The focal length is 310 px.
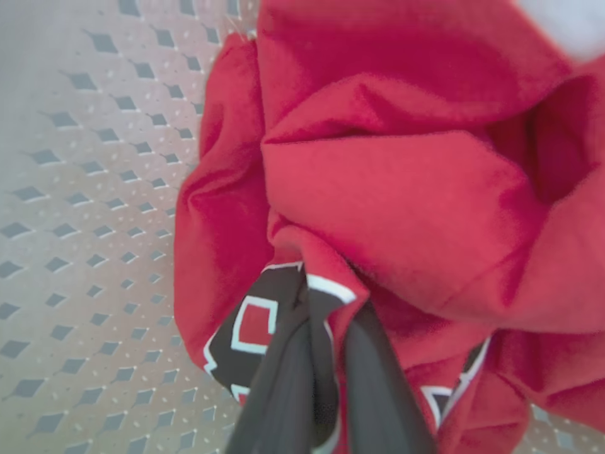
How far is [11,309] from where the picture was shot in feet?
0.428

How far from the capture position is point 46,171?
134 mm

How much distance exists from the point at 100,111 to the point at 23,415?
0.123 m

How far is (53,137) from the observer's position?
129 mm

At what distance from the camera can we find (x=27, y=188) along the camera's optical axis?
13.1cm

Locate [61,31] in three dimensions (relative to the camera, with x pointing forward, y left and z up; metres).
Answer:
(0.110, 0.082, 0.066)

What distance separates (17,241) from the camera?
0.135m

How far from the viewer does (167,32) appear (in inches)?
5.40

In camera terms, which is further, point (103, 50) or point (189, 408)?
point (189, 408)

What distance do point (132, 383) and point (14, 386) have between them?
0.143ft

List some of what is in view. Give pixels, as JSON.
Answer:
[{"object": "basket", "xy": [89, 221]}, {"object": "clothing", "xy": [411, 208]}]

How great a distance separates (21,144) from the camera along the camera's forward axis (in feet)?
0.396

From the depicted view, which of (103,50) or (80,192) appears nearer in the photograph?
(103,50)

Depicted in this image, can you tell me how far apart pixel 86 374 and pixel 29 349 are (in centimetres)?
2.4

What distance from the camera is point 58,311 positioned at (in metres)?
0.145

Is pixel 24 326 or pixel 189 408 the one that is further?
pixel 189 408

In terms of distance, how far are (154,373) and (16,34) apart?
14.6 centimetres

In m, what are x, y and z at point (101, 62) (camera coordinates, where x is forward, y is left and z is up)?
(0.126, 0.078, 0.064)
